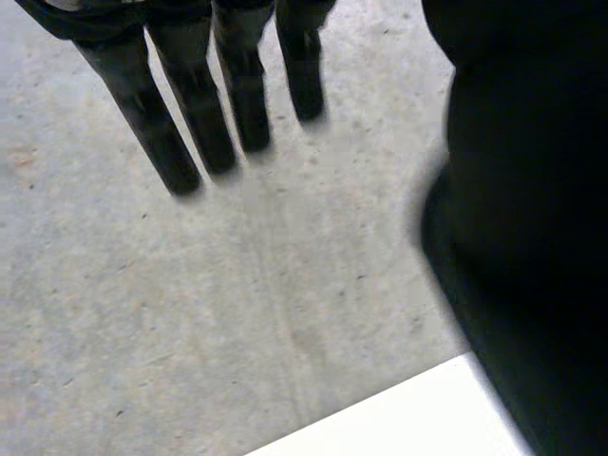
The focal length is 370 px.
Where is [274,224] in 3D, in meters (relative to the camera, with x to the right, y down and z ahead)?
(-0.043, -0.009, 0.522)

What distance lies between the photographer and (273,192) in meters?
0.529

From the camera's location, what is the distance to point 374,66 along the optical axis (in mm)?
631

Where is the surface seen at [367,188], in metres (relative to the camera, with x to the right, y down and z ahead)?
(0.098, -0.067, 0.587)

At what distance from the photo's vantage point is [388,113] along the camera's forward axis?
625 mm

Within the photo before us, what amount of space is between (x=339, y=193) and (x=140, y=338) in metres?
0.335

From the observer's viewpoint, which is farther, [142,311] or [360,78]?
[360,78]

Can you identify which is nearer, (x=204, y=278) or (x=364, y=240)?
(x=204, y=278)

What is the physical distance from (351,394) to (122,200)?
1.314 feet

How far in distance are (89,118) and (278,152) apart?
24.4cm

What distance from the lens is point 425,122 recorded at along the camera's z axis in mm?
653

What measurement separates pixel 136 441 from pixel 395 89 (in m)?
0.634

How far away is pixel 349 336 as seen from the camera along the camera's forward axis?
538mm

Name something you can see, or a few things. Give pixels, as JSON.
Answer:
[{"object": "dark cloth", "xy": [522, 238]}]

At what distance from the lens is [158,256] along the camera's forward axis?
460mm

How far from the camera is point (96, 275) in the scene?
1.416 ft

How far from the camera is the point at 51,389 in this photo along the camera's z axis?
0.400 m

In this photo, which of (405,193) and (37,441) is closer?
(37,441)
